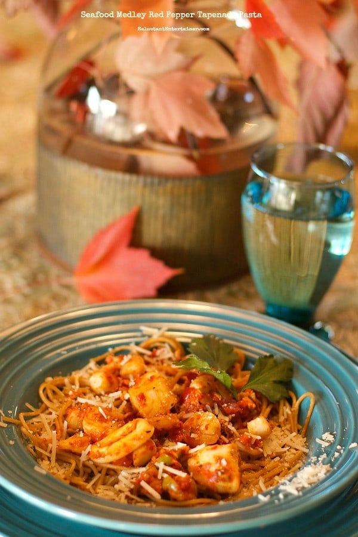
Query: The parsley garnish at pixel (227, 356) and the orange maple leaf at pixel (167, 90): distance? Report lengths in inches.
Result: Just about 9.7 inches.
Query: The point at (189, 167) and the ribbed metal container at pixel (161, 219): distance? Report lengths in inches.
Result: Just about 2.0 inches.
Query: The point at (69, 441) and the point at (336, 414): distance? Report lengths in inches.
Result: Just about 6.9 inches.
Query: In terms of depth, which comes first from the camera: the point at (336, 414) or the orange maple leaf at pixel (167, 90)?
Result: The point at (336, 414) sits closer.
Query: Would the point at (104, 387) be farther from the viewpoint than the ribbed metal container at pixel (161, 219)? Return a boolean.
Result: False
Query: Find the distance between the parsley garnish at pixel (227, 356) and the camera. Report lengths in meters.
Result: 0.749 meters or so.
